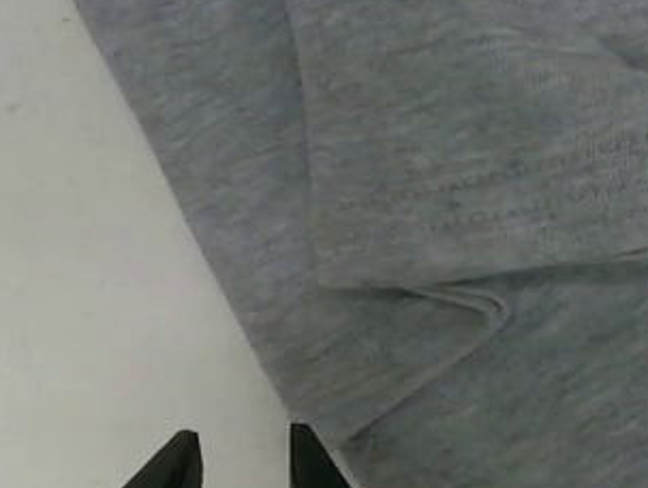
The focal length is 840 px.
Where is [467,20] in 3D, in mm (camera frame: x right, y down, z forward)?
(28, -44, 174)

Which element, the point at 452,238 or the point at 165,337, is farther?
the point at 165,337

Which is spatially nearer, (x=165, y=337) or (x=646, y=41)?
(x=646, y=41)

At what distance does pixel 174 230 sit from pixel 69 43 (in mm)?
53

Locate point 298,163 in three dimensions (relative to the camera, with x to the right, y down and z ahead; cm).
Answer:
(-0.6, -1.7, 18.8)

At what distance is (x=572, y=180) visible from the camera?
0.553ft

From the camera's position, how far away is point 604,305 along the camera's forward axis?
16.8 centimetres

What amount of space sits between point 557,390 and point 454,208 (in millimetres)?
42

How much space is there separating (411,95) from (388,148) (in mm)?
12

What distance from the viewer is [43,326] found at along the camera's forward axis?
217 mm

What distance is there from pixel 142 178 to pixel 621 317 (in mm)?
112

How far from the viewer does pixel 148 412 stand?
207 mm

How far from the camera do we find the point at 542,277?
0.562 feet

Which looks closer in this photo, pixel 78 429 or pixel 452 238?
pixel 452 238

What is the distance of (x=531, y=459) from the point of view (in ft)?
0.572

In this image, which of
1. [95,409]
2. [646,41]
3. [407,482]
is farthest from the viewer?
[95,409]

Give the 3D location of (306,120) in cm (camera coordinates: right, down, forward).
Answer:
(-0.4, -2.6, 18.7)

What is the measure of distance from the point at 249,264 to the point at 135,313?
0.034 m

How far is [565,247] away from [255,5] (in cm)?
8.4

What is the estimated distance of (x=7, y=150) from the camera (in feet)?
0.711

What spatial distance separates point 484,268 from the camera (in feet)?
0.575

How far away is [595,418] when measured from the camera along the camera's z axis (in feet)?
0.555

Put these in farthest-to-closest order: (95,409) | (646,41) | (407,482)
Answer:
(95,409)
(407,482)
(646,41)
